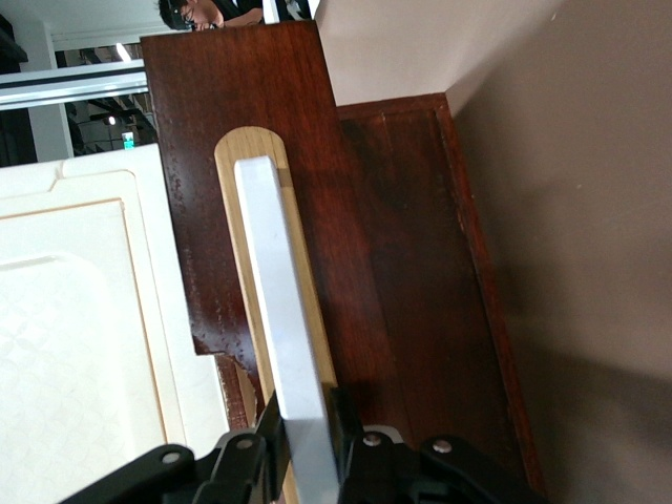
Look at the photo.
The depth of the white handle @ <278, 306> is 14.1 cm.
The depth of the pale wood strip @ <236, 154> is 16.7 cm.
The depth of the surface at <282, 110> is 17.7 cm.
The depth of the surface at <590, 277> is 20.7 cm.
